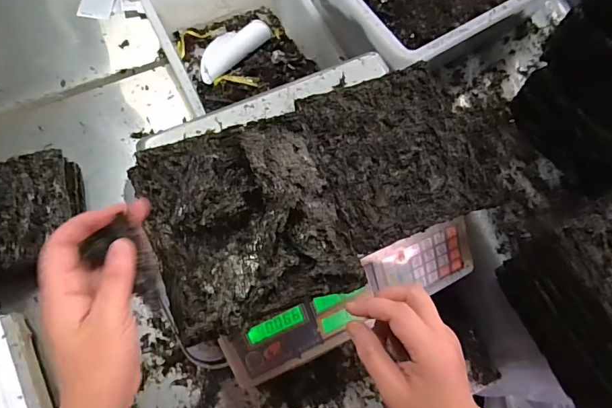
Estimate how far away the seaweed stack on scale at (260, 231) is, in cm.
41.5
